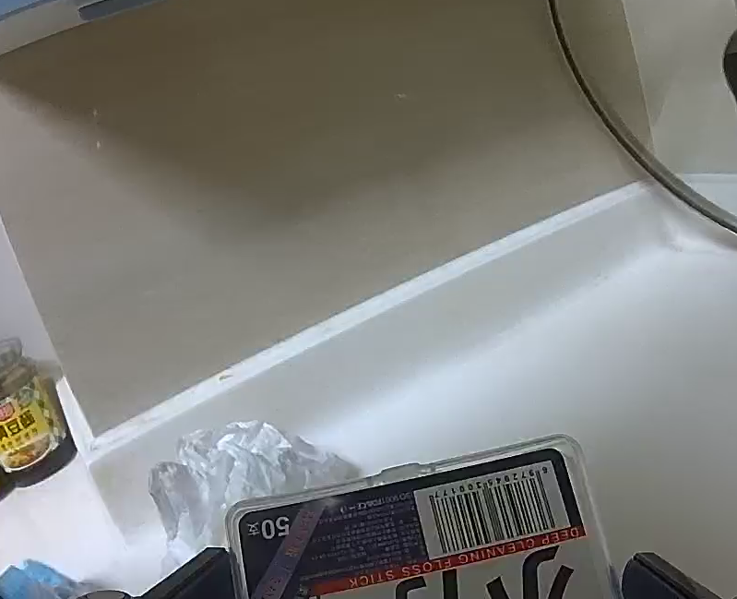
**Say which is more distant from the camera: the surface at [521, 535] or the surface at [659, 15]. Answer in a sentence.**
Of the surface at [521, 535] and the surface at [659, 15], the more remote from the camera is the surface at [659, 15].

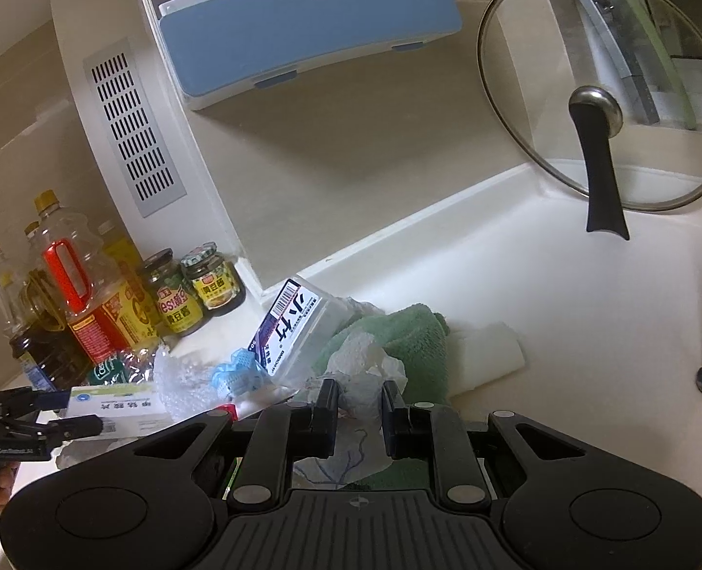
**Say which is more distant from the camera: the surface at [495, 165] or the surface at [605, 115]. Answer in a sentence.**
Of the surface at [495, 165] and the surface at [605, 115], the more remote from the camera is the surface at [495, 165].

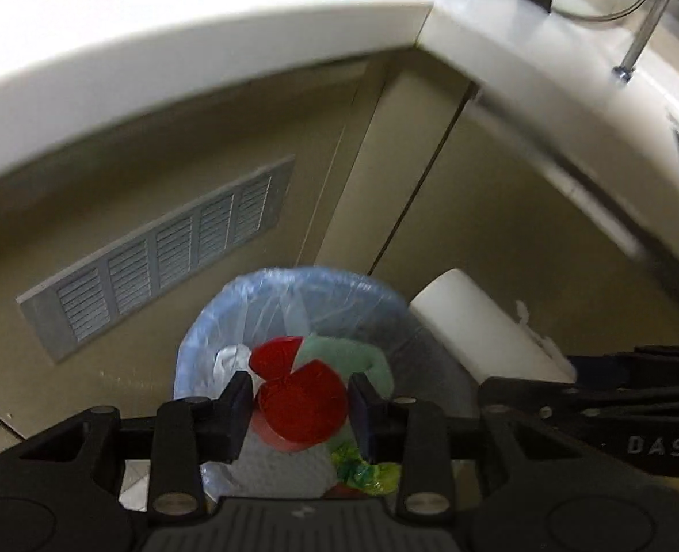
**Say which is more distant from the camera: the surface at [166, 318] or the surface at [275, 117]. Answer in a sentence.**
Of the surface at [166, 318] and the surface at [275, 117], the more remote from the camera is the surface at [166, 318].

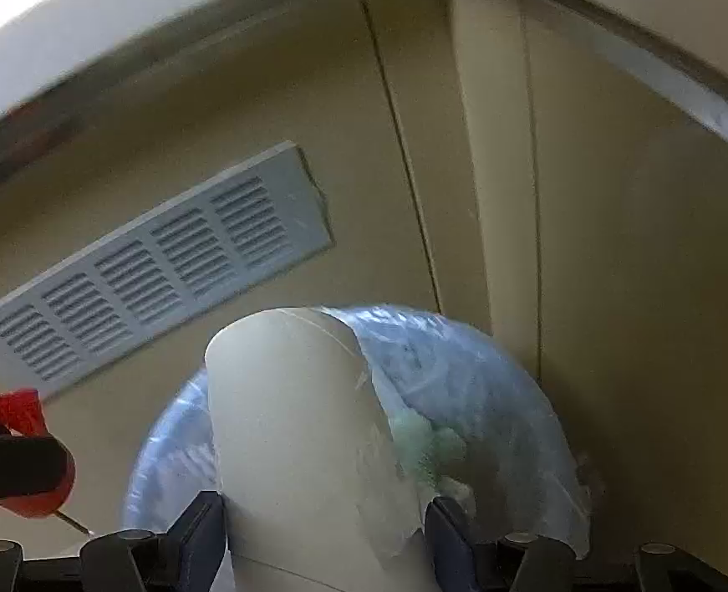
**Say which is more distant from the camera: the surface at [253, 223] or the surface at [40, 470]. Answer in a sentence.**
Of the surface at [253, 223] and the surface at [40, 470], the more remote from the camera is the surface at [253, 223].

